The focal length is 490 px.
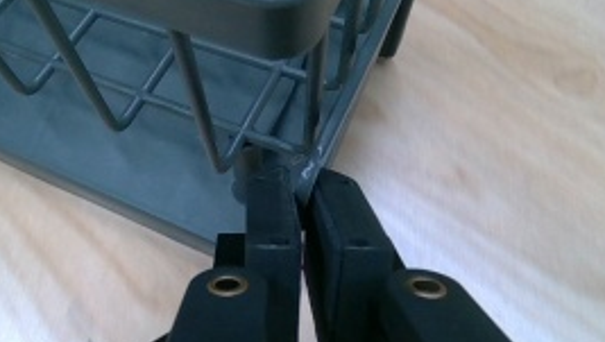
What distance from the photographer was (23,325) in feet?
0.437

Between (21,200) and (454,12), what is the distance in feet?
0.557

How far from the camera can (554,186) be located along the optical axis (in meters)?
0.161

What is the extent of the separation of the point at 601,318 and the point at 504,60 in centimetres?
9.2

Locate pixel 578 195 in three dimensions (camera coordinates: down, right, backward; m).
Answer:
(0.008, 0.085, -0.160)

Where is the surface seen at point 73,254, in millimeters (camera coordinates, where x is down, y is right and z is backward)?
(26, -70, -144)

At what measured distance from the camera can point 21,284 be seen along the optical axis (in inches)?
5.45

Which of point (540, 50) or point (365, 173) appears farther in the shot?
point (540, 50)

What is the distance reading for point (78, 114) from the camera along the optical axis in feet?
0.549

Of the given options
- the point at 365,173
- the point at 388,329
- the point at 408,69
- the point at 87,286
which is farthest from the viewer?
the point at 408,69

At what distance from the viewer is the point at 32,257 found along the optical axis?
0.143 m

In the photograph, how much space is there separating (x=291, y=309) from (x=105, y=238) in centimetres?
9.1

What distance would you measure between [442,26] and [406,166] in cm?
6.3

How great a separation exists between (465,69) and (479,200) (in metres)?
0.052

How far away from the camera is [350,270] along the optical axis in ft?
0.255

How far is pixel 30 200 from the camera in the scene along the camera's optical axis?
15.3 cm

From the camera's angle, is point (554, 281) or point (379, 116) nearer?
point (554, 281)

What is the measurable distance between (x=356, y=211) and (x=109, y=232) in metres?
0.092

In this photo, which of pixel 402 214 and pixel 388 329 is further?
pixel 402 214

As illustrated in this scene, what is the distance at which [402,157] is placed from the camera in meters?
0.165

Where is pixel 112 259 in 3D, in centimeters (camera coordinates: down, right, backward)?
(2.7, -5.8, -14.5)

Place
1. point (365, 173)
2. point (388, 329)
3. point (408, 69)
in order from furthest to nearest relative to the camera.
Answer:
point (408, 69)
point (365, 173)
point (388, 329)

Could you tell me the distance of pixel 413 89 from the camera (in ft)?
0.582
